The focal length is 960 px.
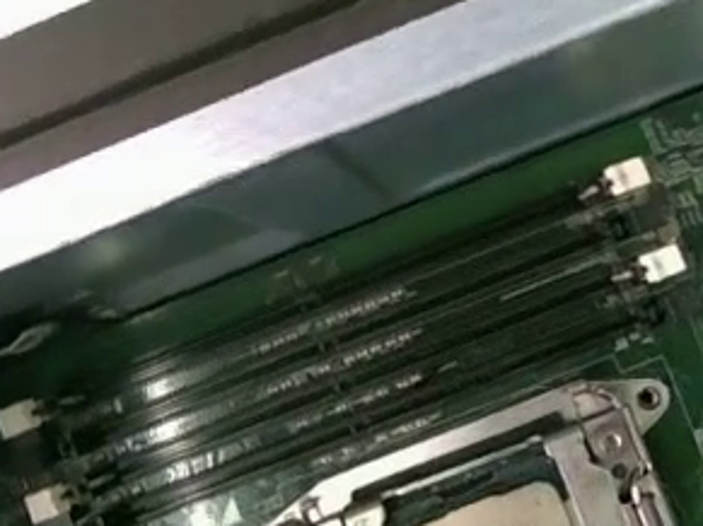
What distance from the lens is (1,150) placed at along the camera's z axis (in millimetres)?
85

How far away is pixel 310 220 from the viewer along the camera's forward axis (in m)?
0.208

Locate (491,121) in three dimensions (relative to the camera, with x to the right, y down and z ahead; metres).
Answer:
(0.025, -0.025, 0.168)

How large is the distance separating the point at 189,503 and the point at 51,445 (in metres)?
0.034

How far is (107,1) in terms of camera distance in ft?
0.270

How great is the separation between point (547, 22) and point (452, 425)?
6.23 inches

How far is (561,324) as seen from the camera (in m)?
0.221

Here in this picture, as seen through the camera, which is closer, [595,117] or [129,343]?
[595,117]

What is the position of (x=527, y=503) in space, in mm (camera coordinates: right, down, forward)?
(40, 54, 215)

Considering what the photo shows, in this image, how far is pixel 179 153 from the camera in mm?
82

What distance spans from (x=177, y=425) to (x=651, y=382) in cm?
11.2

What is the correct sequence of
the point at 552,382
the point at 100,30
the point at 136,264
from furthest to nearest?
the point at 552,382 → the point at 136,264 → the point at 100,30

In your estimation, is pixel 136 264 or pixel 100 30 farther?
pixel 136 264

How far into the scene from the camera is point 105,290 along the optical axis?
0.221 meters

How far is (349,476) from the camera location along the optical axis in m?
0.228

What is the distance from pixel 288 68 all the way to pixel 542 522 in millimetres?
161

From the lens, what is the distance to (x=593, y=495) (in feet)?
0.702

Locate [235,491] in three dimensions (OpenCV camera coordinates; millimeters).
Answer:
(-27, 54, 233)

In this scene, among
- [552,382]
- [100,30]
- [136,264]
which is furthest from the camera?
[552,382]

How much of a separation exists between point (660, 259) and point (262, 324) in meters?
0.094

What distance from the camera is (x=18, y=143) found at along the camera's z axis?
0.084m

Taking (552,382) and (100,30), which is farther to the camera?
(552,382)

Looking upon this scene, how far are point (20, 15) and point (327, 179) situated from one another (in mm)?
145
